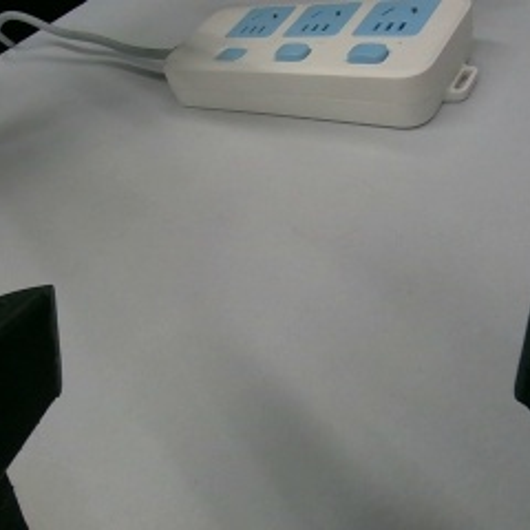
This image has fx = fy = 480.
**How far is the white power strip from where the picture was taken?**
The depth of the white power strip is 21.6 centimetres.

